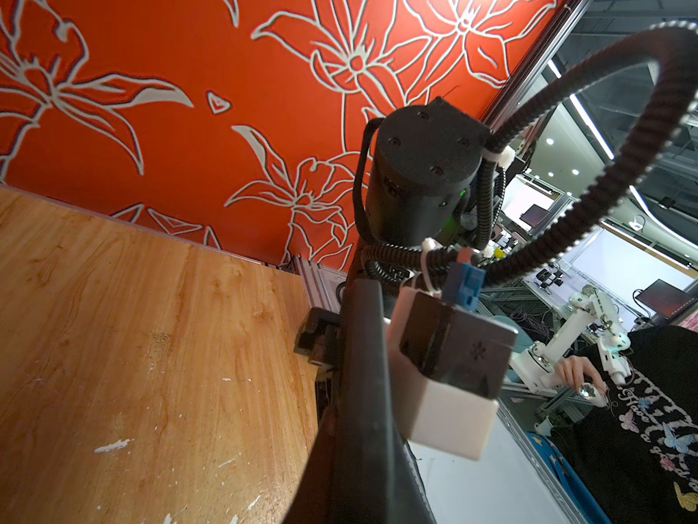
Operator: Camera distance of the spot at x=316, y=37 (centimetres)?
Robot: The depth is 54.0 cm.
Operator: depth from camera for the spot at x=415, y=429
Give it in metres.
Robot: The spot at x=415, y=429 sits about 0.099 m away.
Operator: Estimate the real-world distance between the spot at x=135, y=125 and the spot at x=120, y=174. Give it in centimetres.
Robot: Around 9.9 cm.
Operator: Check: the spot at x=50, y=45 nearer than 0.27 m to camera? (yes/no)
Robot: No.
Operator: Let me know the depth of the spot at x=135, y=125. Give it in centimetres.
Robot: 53.3 cm.
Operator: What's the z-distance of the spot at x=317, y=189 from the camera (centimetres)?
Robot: The spot at x=317, y=189 sits about 71.9 cm away.
